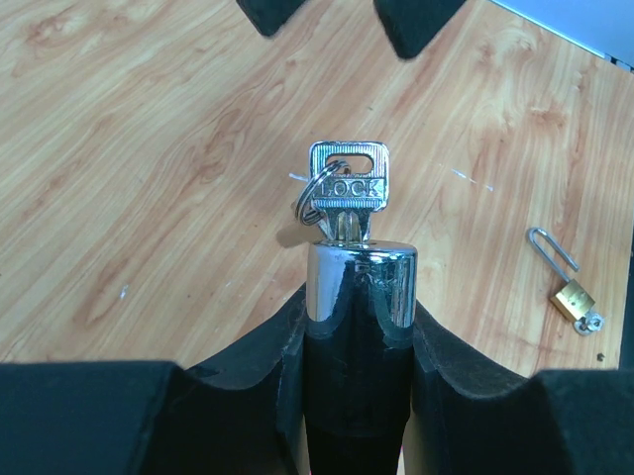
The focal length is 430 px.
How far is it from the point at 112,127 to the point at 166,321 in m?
0.169

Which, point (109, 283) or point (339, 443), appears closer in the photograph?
point (339, 443)

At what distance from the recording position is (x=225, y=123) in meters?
0.373

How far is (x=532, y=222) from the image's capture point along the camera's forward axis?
1.214 feet

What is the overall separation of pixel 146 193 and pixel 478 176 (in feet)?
0.930

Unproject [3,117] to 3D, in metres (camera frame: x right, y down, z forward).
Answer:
(-0.234, -0.090, 0.345)

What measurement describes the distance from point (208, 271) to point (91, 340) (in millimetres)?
81

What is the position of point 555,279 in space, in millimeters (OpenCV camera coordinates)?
(203, 36, 345)

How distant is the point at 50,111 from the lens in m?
0.354

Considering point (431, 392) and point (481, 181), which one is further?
point (481, 181)

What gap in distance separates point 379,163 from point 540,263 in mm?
311

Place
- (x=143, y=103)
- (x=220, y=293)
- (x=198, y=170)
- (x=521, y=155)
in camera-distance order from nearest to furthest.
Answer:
(x=220, y=293) < (x=198, y=170) < (x=143, y=103) < (x=521, y=155)

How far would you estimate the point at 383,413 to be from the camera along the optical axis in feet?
0.291

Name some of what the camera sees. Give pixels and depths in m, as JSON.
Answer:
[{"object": "tiny silver metal key", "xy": [350, 188], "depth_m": 0.098}, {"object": "shiny chrome cylinder lock", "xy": [362, 282], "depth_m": 0.087}]

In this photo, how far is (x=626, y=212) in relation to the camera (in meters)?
0.394

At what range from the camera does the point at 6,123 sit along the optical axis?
34.3 centimetres

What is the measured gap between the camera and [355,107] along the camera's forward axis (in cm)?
40.5

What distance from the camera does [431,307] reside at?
31.8 cm
